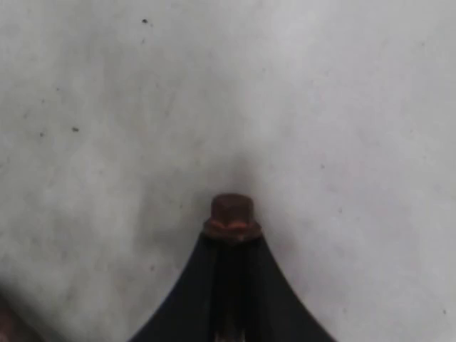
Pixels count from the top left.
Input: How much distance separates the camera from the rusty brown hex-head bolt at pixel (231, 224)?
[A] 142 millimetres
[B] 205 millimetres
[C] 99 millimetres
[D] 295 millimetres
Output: C
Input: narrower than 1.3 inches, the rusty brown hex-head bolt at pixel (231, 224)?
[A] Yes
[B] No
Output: A
